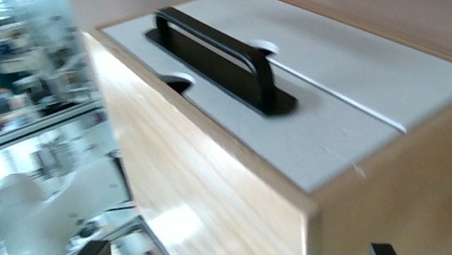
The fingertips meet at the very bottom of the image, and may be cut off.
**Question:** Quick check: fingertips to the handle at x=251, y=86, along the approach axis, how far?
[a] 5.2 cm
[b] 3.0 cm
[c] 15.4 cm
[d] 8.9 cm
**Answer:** c

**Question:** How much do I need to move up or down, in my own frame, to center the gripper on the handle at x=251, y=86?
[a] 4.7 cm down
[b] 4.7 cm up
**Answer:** b

